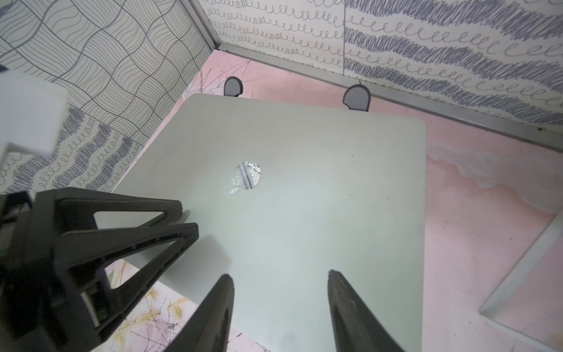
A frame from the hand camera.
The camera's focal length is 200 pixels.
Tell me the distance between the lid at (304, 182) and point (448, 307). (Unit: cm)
Best guess: 23.9 cm.

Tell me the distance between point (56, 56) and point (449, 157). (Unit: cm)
Best guess: 67.9 cm.

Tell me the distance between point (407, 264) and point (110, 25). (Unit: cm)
Best guess: 60.0 cm.

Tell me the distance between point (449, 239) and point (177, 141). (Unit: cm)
Best guess: 37.4 cm.

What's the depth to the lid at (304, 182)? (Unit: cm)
Roughly 18.4 cm.

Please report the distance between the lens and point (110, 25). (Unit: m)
Roughly 0.394 m.

